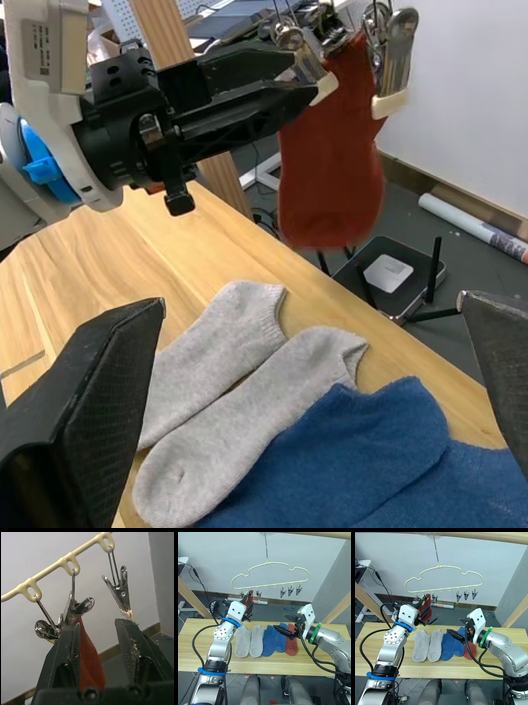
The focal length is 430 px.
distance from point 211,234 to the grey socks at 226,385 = 22.5 cm
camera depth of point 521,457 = 7.9 cm
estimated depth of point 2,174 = 19.9 cm
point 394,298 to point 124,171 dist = 103.4 cm
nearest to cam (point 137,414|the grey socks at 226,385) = point 137,414
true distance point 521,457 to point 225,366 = 29.7 cm
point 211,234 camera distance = 52.5 cm
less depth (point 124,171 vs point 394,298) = point 124,171
